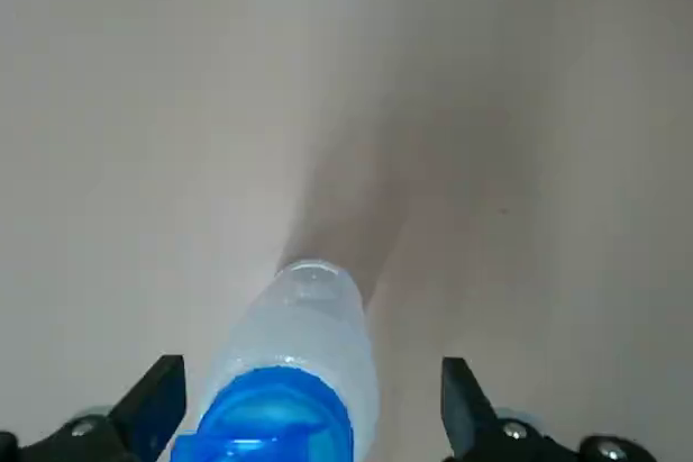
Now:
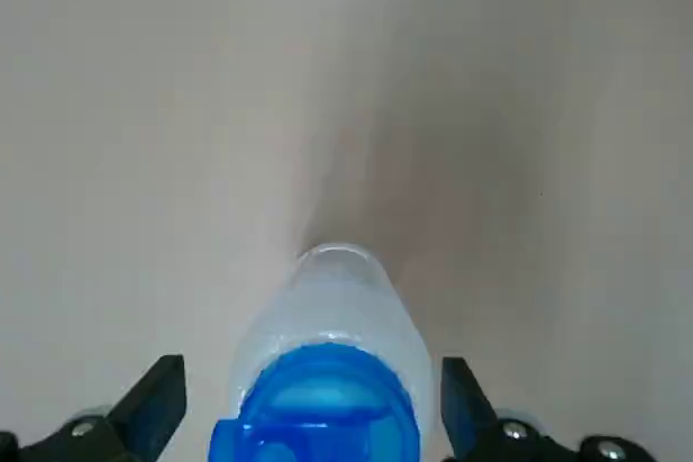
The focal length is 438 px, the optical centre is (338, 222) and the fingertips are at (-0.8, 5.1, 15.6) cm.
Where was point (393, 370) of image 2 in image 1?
[334, 389]
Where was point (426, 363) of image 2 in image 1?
[372, 381]
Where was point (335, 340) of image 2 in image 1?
[284, 363]
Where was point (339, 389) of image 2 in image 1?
[285, 407]
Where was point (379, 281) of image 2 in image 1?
[341, 302]
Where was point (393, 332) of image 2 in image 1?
[340, 353]
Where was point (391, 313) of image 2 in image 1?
[341, 335]
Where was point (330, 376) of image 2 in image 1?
[277, 395]
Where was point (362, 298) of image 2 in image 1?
[316, 323]
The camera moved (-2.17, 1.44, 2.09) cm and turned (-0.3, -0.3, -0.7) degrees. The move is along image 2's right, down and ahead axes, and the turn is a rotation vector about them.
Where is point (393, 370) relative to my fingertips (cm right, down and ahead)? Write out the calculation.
In image 1: (334, 389)
Lens distortion: small
With the camera's turn undone = (334, 389) rotated by (0.3, 0.3, 0.7) degrees = (334, 386)
Shift in x = 334 − 393 = -59 px
Pixels from centre = 334 − 338 = -4 px
Depth = (focal length × move right − pixels from centre × move ahead) / shift = (438 × (-2.17) − (-4) × 2.09) / (-59) = (-950.46 − (-8.36)) / (-59) = -942.1 / (-59) = 16.0 cm
Right of the camera = (x − centre x) × depth / focal length = (393 − 338) × 16.0 / 438 = 2.0 cm
Down from the camera = (y − centre y) × depth / focal length = (370 − 222) × 16.0 / 438 = 5.4 cm
From the fingertips = (right, down, depth) − fingertips = (2.0, 5.4, 16.0) − (-0.8, 5.1, 15.6) = (2.8, 0.3, 0.4) cm
Would the fingertips close on that exact spot? maybe
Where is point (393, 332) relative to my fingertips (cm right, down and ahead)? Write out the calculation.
In image 1: (340, 353)
Lens distortion: small
With the camera's turn undone = (340, 353) rotated by (0.3, 0.3, 0.7) degrees = (341, 351)
Shift in x = 341 − 393 = -52 px
Pixels from centre = 341 − 338 = 3 px
Depth = (focal length × move right − pixels from centre × move ahead) / shift = (438 × (-2.17) − 3 × 2.09) / (-52) = (-950.46 − 6.27) / (-52) = -956.73 / (-52) = 18.4 cm
Right of the camera = (x − centre x) × depth / focal length = (393 − 338) × 18.4 / 438 = 2.3 cm
Down from the camera = (y − centre y) × depth / focal length = (332 − 222) × 18.4 / 438 = 4.6 cm
From the fingertips = (right, down, depth) − fingertips = (2.3, 4.6, 18.4) − (-0.8, 5.1, 15.6) = (3.1, -0.5, 2.8) cm
Would the fingertips close on that exact spot? no
